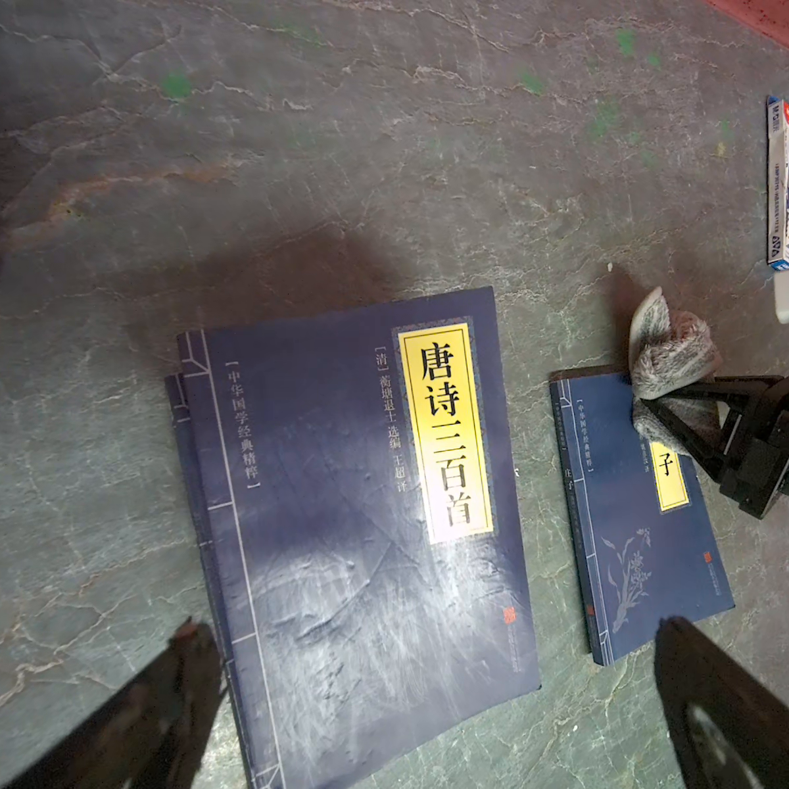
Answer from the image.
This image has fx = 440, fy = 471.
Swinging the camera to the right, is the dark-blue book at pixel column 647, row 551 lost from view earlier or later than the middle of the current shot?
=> Later.
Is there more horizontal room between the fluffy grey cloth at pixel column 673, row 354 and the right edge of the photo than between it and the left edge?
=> No.
